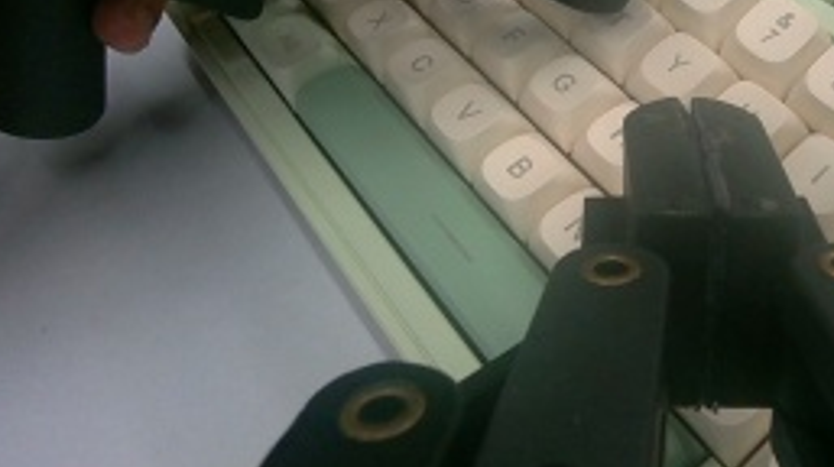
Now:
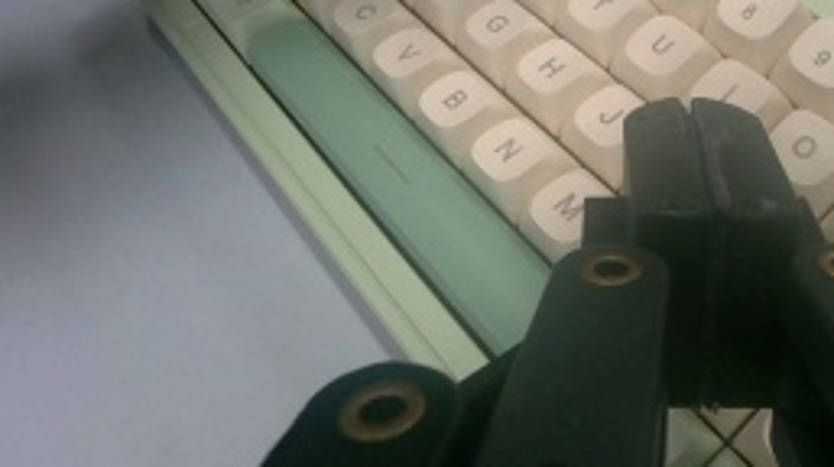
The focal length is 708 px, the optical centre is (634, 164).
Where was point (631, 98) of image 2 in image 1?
hidden
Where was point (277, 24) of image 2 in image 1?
[328, 72]
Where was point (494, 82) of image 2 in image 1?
[560, 147]
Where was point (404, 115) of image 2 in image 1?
[463, 179]
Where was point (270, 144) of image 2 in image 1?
[319, 203]
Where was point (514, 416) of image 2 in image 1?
on the gripper
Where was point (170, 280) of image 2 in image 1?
[208, 340]
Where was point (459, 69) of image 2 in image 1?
[523, 132]
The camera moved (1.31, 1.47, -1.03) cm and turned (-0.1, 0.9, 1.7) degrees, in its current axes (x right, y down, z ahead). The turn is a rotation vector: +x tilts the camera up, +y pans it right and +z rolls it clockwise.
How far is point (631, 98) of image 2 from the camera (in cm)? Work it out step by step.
In image 1: hidden, so can't triangulate
Depth ≈ 14.4 cm
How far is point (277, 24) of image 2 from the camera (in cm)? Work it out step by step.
In image 1: (328, 72)
Lens distortion: small
With the camera's turn undone = (328, 72) rotated by (0.1, -0.9, -1.7) degrees = (312, 79)
Parallax in y = 79 - 24 = 55 px
Pixels from centre = 79 - 164 = -85 px
Depth = (focal length × move down - pixels from centre × move ahead) / parallax = (708 × 1.47 - (-85) × (-1.03)) / 55 = (1040.76 - 87.55) / 55 = 953.21 / 55 = 17.3 cm
